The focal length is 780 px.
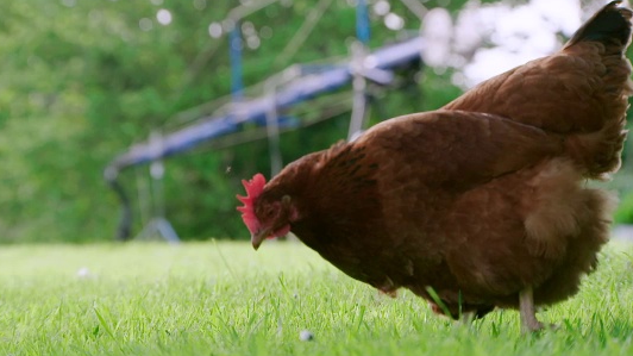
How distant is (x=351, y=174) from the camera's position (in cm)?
277

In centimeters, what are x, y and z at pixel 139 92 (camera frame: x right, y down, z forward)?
(-450, -218, 1971)

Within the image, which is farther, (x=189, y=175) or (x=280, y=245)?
(x=189, y=175)

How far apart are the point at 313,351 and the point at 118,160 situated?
14.2 meters

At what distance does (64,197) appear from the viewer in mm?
21055

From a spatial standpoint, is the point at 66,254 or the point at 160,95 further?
the point at 160,95

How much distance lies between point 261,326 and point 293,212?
0.43m

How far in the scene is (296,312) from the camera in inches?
120

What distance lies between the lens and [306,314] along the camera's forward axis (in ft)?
10.0

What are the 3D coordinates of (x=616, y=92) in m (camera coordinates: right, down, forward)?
(1.20, -0.34, 3.14)

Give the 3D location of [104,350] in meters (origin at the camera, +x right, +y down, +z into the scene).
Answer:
(-0.70, 0.57, 2.54)

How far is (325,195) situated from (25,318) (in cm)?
161

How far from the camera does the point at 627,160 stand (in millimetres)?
23678

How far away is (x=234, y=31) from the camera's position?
13658 mm

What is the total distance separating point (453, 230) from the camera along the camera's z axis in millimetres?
2654

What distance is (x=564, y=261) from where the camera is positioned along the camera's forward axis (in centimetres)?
274

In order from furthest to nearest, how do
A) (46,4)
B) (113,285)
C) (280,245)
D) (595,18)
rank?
(46,4) → (280,245) → (113,285) → (595,18)

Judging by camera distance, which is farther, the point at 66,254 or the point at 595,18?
the point at 66,254

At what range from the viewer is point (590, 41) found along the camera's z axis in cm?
324

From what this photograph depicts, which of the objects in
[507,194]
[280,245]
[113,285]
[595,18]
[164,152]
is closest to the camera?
[507,194]

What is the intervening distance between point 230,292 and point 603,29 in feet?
7.10

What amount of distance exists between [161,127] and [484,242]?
17045 millimetres

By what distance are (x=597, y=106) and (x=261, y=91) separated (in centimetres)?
1252
